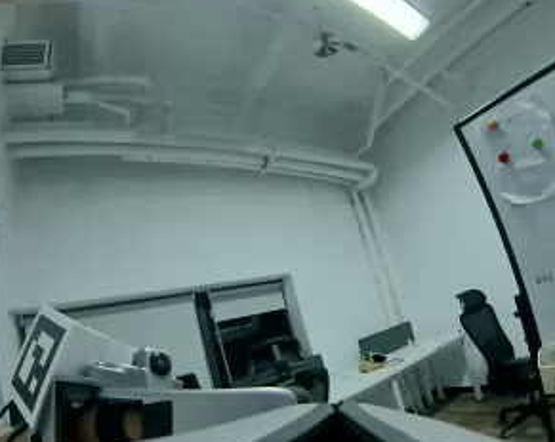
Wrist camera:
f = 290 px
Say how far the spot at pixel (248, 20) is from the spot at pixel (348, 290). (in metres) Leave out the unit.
2.67
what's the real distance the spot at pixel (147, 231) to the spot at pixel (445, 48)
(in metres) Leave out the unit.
3.25
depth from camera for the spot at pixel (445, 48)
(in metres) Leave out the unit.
2.43
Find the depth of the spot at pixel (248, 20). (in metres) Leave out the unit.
2.25
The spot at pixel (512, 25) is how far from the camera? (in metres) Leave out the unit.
2.00
